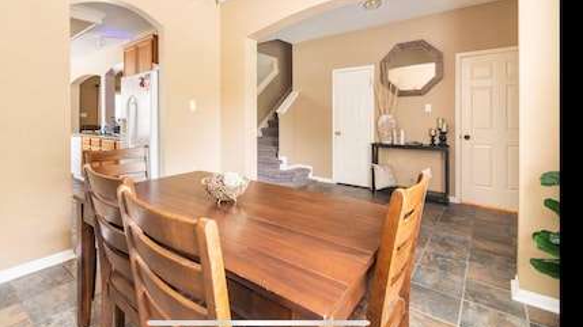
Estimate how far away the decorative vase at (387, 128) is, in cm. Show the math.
Edge pixels: (386, 113), (386, 143)
Real span: about 38.8 cm
Span in pixels = 143 - 113 = 30 px
Focal length: about 300 px
Distance from the camera = focal length * real span / span in pixels = 300 * 38.8 / 30 = 388.0 cm
